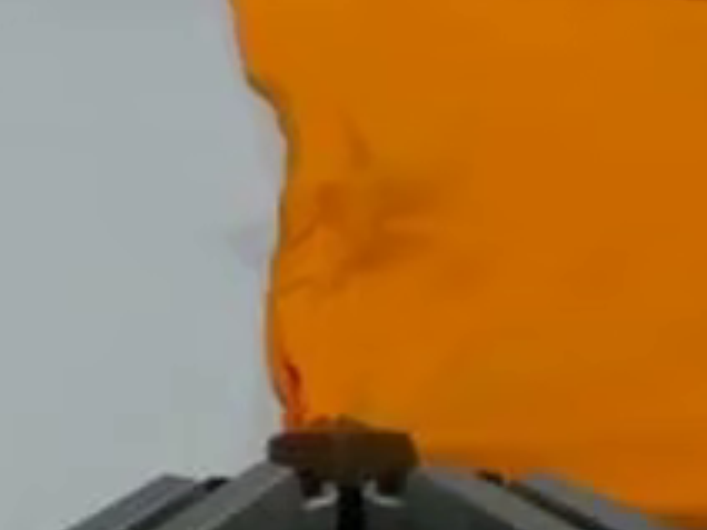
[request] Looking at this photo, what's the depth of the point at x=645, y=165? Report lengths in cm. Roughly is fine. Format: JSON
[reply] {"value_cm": 42}
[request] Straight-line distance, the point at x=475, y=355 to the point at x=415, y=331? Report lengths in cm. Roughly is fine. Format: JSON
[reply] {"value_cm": 2}
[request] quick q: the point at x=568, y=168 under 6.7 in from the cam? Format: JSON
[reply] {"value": false}
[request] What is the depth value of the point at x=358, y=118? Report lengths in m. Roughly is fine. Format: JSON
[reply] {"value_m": 0.42}
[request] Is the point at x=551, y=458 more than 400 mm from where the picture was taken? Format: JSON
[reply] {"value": false}
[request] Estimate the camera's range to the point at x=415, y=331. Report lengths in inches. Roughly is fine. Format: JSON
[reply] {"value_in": 13}
